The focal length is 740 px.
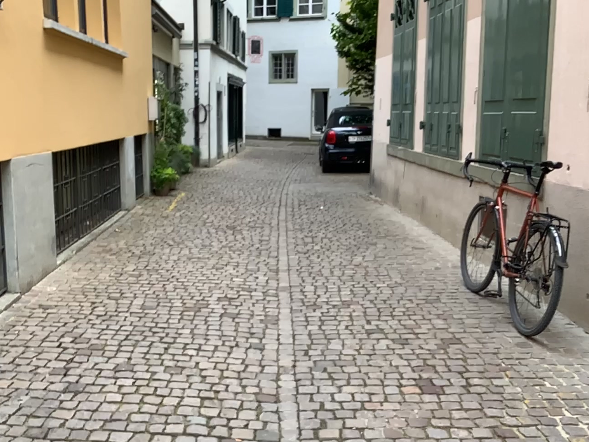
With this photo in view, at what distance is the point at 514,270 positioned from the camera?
15.7 ft

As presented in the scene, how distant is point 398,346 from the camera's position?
4512 millimetres

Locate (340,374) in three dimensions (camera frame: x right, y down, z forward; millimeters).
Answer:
(247, 839, 4056)

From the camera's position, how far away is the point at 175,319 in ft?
16.2

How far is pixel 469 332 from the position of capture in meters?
4.77

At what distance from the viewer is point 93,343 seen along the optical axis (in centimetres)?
438

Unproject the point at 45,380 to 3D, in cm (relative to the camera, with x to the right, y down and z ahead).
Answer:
(-131, 84, 376)

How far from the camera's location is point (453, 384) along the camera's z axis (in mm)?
3904

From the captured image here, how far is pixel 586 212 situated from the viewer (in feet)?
15.5

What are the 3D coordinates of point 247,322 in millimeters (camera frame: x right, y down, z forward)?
(-317, 683, 4933)

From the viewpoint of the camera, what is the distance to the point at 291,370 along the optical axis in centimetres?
409

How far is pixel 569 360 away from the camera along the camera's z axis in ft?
13.9
